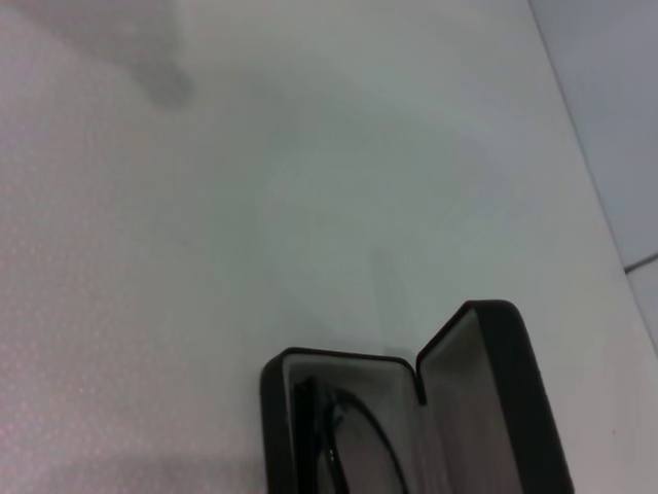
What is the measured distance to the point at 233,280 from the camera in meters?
0.223

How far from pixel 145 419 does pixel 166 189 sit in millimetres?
80

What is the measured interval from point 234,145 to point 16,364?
0.118m

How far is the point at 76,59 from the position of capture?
221mm

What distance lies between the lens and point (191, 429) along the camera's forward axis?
192 millimetres

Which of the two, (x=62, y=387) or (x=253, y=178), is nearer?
(x=62, y=387)

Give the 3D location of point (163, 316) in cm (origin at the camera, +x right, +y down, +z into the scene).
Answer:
(-5.5, 2.2, 20.1)

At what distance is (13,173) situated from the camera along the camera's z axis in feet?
0.621

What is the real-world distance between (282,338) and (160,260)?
0.051 m

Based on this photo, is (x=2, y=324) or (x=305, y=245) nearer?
(x=2, y=324)

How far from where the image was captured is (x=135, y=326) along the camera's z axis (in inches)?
7.62

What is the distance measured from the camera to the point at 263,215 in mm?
244

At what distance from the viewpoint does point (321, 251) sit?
255 millimetres

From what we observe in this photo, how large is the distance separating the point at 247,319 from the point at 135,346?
0.136ft

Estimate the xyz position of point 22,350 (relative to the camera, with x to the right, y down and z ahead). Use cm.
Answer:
(-8.5, 2.8, 17.1)

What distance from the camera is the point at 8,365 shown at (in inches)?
6.60
